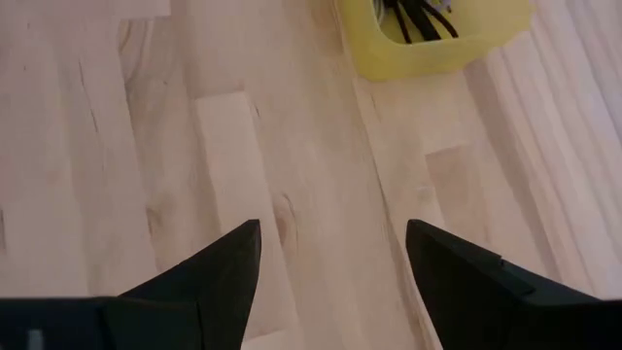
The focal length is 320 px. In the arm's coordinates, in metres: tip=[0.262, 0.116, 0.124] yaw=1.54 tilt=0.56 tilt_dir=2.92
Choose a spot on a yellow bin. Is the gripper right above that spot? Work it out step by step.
Yellow bin: pixel (489, 20)
Where the gripper would land: (300, 234)
Offset right in the picture ≈ 0.154 m
Offset up in the picture ≈ 0.177 m
Picture right, in the arm's axes = (cos(yaw), sin(yaw)) = (cos(1.54), sin(1.54)) = (0.031, 1.000)
Picture up, in the arm's axes = (-sin(yaw), cos(yaw)) = (-1.000, 0.031)
Move = offset right × picture right + offset up × picture up = 0.154 × (0.031, 1.000) + 0.177 × (-1.000, 0.031) = (-0.172, 0.159) m
New position = tip + move = (0.262, 0.116) + (-0.172, 0.159) = (0.090, 0.275) m
Length of the move = √((-0.172)² + 0.159²) = 0.234 m
Lined up (within 0.02 m)? 0.234 ≥ 0.02, so no
